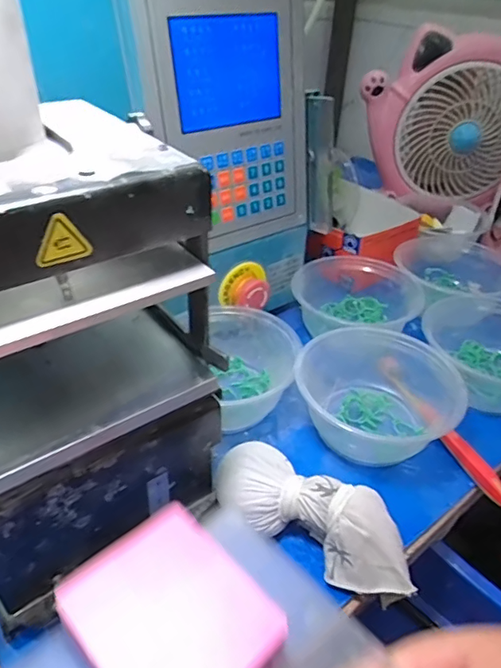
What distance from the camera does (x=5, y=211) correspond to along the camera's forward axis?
178 millimetres

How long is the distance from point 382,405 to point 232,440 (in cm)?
14.0

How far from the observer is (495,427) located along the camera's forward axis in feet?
1.463

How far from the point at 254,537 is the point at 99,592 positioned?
8.1 centimetres

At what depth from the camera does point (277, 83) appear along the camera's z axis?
0.444m

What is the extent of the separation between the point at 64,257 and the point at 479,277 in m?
0.555

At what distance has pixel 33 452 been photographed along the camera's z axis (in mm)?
240

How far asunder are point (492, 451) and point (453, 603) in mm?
141

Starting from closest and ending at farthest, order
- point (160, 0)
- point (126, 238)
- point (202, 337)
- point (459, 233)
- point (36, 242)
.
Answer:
point (36, 242)
point (126, 238)
point (202, 337)
point (160, 0)
point (459, 233)

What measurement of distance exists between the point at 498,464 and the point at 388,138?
47.4cm

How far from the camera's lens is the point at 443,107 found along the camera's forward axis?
674 millimetres

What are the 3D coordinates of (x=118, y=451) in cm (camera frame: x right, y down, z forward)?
(-7.5, 6.6, 28.3)

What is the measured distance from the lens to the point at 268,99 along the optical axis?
445mm

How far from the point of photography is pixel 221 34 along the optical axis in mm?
398

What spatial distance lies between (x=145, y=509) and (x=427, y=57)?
66.3cm

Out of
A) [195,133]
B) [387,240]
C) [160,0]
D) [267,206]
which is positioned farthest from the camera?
[387,240]

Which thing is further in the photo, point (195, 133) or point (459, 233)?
point (459, 233)

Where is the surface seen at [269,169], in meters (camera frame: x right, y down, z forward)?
(0.018, -0.155, 0.472)

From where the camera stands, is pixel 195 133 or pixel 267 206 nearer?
pixel 195 133

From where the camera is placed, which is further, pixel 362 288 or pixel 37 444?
pixel 362 288

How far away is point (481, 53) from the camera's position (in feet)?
2.334

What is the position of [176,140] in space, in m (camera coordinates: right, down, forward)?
(-0.060, -0.157, 0.405)

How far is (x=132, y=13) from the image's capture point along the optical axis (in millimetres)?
352
